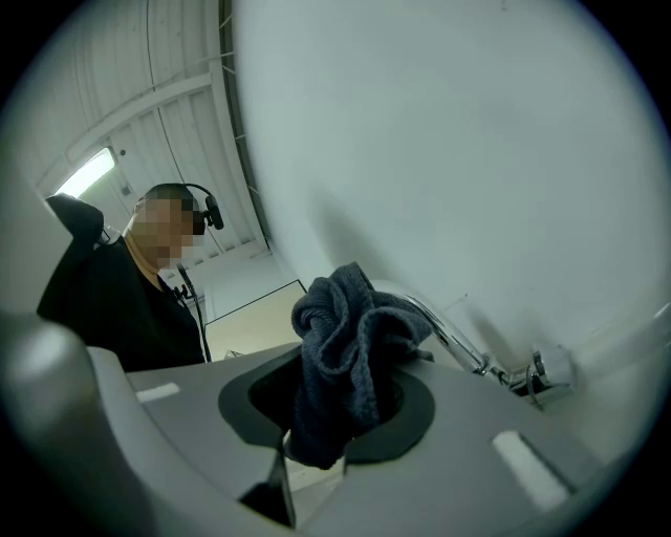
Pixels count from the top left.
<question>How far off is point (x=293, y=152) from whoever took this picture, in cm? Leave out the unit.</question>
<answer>43.8</answer>
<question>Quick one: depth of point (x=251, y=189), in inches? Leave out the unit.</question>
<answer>61.8</answer>
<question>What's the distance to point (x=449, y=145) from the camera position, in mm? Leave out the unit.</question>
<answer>115</answer>
